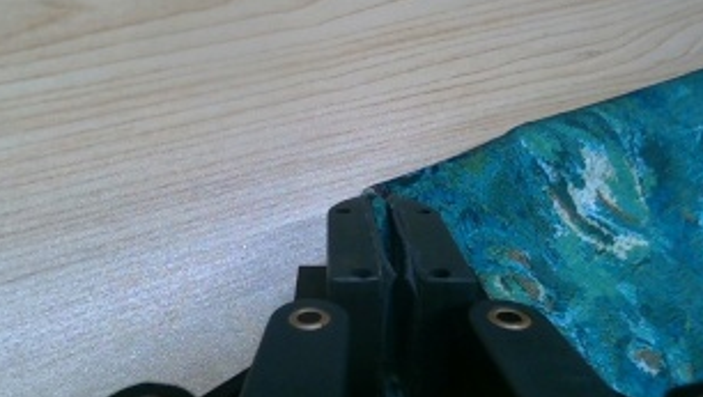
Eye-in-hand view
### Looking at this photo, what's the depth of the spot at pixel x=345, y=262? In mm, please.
79 mm

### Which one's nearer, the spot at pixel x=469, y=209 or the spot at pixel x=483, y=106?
the spot at pixel x=469, y=209

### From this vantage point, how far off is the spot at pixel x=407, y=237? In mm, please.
86 mm

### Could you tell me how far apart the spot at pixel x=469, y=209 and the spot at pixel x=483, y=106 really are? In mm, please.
61 mm

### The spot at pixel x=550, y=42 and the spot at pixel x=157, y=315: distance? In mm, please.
163 mm

